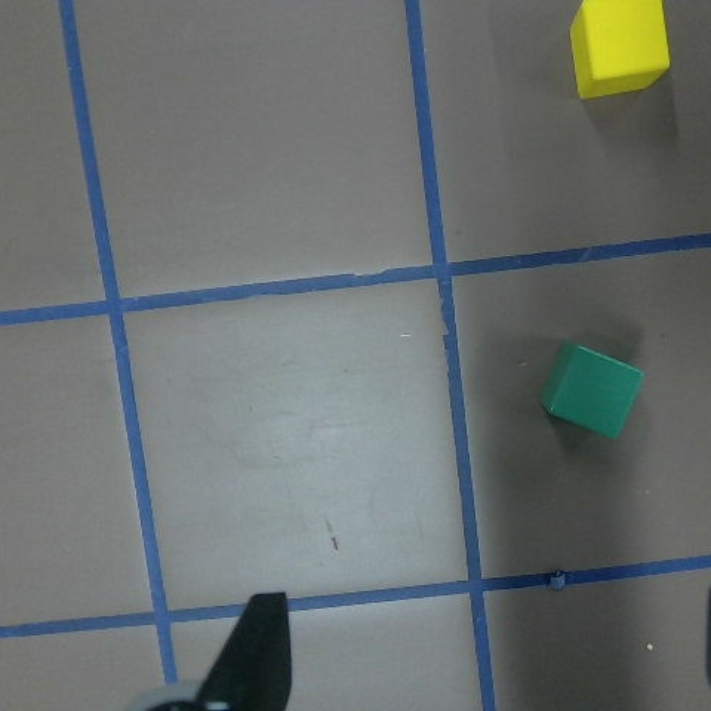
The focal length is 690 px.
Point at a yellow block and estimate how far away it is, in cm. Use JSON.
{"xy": [618, 36], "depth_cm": 42.8}
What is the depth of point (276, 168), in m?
0.484
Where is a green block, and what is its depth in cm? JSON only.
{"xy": [591, 388], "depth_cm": 44.9}
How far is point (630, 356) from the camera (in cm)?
49.8
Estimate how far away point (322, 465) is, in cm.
50.8
